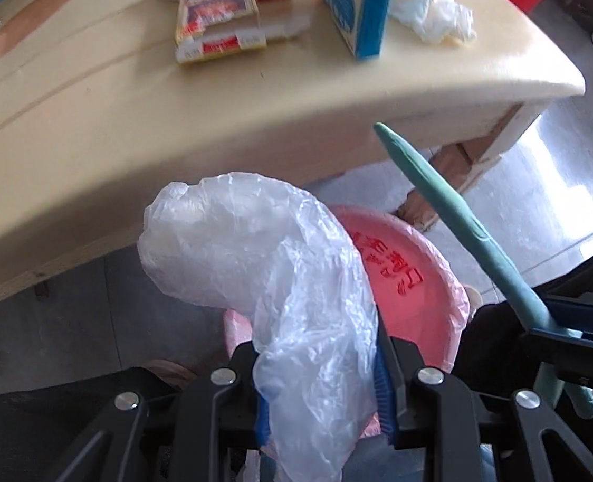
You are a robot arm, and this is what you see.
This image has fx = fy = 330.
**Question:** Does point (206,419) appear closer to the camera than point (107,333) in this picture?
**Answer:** Yes.

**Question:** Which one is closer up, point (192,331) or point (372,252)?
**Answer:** Point (372,252).

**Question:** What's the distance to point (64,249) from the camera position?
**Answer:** Approximately 20.1 centimetres.

